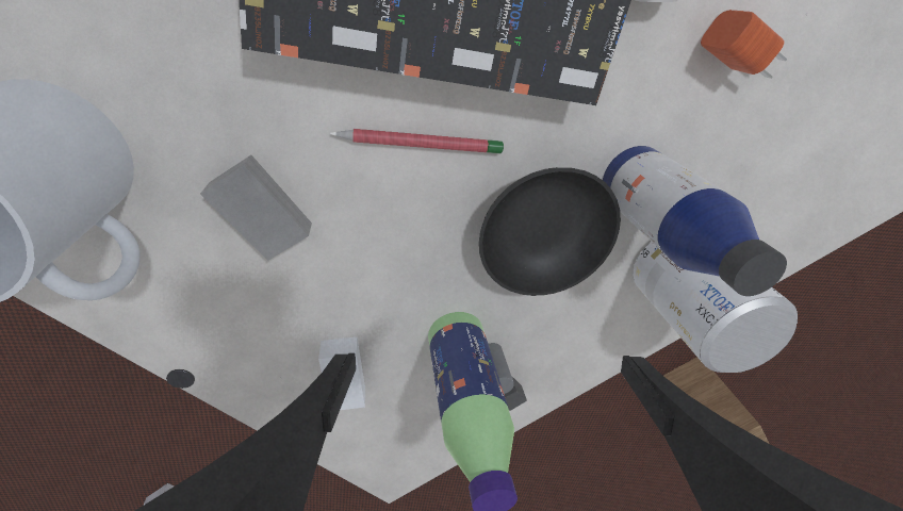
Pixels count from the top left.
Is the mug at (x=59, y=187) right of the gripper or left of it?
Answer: Left
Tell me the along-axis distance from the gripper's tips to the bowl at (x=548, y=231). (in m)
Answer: Approx. 0.258 m
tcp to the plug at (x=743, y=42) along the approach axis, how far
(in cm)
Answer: Approx. 20.4 cm
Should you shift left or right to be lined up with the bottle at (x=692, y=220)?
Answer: Right
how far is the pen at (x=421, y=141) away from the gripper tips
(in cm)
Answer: Approx. 22.3 cm
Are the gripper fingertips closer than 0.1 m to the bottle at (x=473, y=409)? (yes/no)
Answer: No
